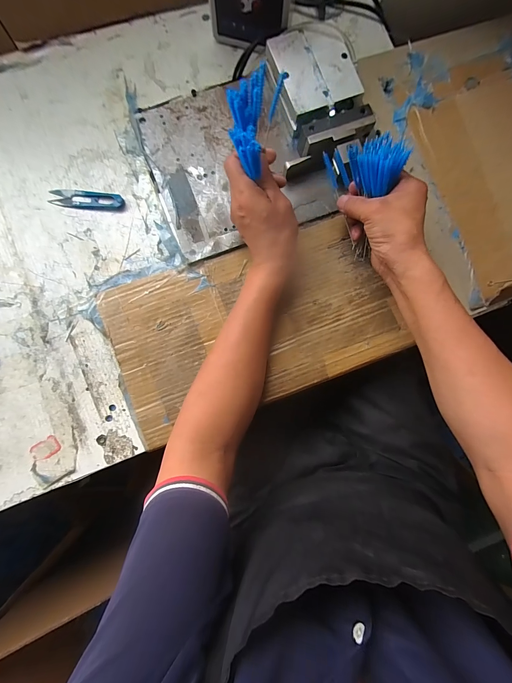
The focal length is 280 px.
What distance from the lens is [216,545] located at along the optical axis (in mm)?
240

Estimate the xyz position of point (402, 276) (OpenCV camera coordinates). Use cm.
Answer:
(16.3, -7.2, 31.4)

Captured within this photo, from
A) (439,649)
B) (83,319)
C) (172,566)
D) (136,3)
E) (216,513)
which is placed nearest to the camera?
(439,649)

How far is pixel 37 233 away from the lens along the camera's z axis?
392 mm

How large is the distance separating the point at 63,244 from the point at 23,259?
0.189 feet

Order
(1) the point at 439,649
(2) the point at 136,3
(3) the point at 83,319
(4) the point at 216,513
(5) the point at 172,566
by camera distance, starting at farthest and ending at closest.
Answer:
(2) the point at 136,3 → (3) the point at 83,319 → (4) the point at 216,513 → (5) the point at 172,566 → (1) the point at 439,649

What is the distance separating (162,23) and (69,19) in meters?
0.135

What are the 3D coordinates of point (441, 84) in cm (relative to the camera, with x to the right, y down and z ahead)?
(27.7, -38.3, 42.4)

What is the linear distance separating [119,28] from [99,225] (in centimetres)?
30.2

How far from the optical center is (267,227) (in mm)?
314

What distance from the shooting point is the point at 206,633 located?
19.2cm

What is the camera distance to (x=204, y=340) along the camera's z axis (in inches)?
15.24

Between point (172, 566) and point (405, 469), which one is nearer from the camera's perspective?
point (172, 566)

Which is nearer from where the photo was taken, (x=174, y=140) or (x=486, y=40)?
(x=174, y=140)

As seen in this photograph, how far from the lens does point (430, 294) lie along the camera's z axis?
0.983ft

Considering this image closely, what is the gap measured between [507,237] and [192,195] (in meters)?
0.453

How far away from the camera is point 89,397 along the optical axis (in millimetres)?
379

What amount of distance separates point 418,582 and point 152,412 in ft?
1.044

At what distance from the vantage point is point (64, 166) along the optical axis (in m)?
0.403

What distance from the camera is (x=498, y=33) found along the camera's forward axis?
0.442 meters

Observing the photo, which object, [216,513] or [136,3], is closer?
[216,513]

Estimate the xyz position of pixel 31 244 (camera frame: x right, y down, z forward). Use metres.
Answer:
(-0.310, -0.133, 0.391)

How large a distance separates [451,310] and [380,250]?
98 millimetres
